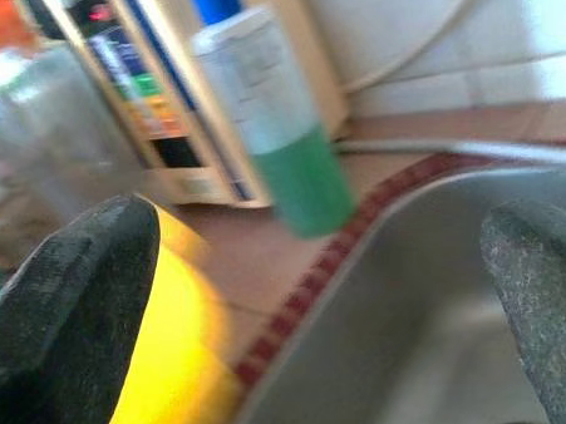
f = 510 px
Q: What's the depth to point (116, 230)?
A: approx. 8.0 centimetres
Q: Point (270, 331) is how far from the camera?
A: approx. 32.8 centimetres
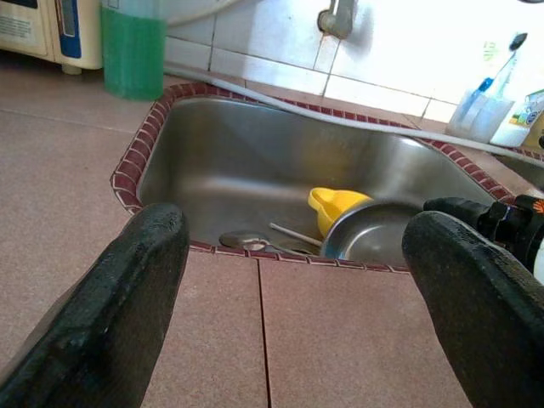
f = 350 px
Q: What's the depth to point (400, 69)?
A: approx. 55.8 centimetres
Q: Point (511, 90) is how far from the camera?
A: approx. 54.1 centimetres
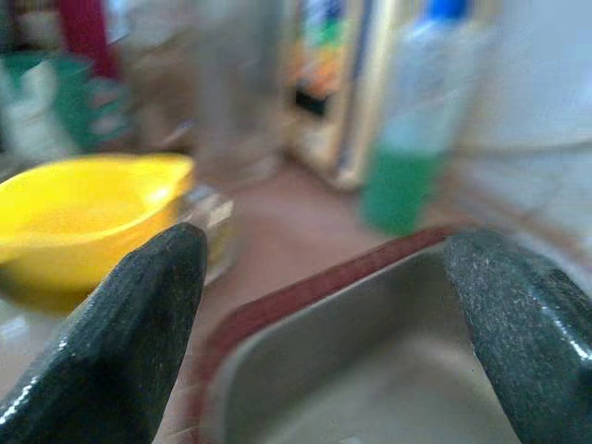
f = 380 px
Q: What's the depth to point (203, 354)?
A: approx. 21.1 centimetres
Q: Point (432, 43) is how far from the camera?
A: approx. 25.5 centimetres
